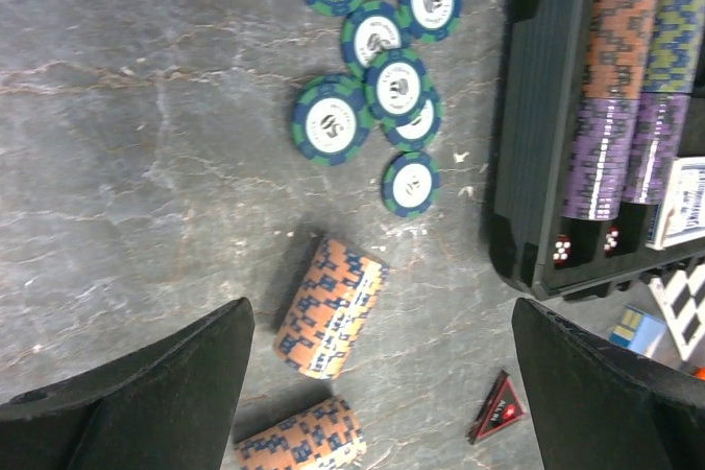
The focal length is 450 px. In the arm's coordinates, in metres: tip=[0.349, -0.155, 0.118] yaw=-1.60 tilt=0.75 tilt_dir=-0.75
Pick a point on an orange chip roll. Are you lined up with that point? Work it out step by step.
Orange chip roll: at (287, 457)
Going straight down, the gripper lands at: (274, 228)
Offset right in the picture: about -0.014 m (measured in the arm's xy plane; from this camera angle, the point appears right of the landing spot)
Offset up in the picture: about -0.121 m
Picture right, in the arm's axes = (cos(yaw), sin(yaw)) = (cos(-1.60), sin(-1.60)) = (-0.029, -1.000)
Picture up, in the arm's axes = (-sin(yaw), cos(yaw)) = (1.000, -0.029)
Move = offset right * picture right + offset up * picture up = -0.014 * (-0.029, -1.000) + (-0.121) * (1.000, -0.029) = (-0.121, 0.018) m
Goal = tip + move = (0.349, -0.155) + (-0.121, 0.018) = (0.228, -0.137) m
Distance to move = sqrt((-0.121)^2 + 0.018^2) = 0.122 m
Lined up (within 0.02 m)? 0.122 >= 0.02, so no
